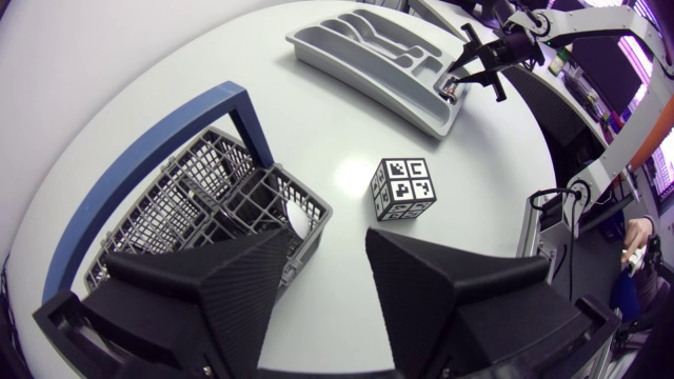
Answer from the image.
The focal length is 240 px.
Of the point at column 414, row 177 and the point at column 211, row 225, the point at column 414, row 177 is lower.
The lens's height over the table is 29 centimeters.
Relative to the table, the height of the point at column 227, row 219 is 12 centimeters.
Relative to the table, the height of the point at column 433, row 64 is 3 centimeters.
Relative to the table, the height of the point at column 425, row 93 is 3 centimeters.
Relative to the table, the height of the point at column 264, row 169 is 12 centimeters.
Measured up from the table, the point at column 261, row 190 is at 12 centimeters.
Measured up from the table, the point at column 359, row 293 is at 0 centimeters.
